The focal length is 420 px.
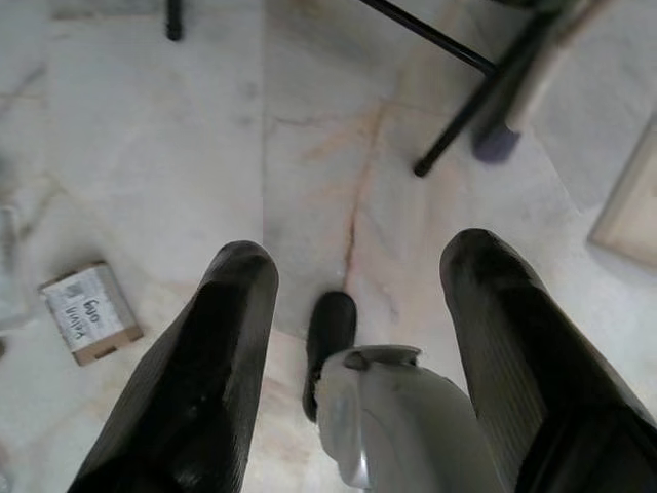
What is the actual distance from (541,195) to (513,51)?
0.284m

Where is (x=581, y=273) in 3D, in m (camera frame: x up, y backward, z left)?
(-0.044, -0.664, -0.394)

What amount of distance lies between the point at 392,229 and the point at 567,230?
0.280 m

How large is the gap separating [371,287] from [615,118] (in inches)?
18.54

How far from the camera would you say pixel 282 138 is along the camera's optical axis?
0.622 meters

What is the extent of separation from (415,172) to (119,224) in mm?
446

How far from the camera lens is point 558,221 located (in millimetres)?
658

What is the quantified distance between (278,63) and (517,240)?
455 mm

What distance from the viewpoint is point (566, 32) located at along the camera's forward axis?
0.412 meters

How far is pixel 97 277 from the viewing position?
579mm

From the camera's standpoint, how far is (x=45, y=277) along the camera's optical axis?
0.604m

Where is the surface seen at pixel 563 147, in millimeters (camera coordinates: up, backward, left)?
(155, -654, -359)

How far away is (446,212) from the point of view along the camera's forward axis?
2.108ft

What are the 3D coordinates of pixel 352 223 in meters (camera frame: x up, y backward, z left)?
(0.034, -0.633, -0.028)

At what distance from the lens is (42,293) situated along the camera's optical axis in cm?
57.1

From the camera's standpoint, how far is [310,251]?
62.9cm

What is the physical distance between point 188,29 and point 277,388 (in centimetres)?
54.7

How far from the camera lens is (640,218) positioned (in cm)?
66.3
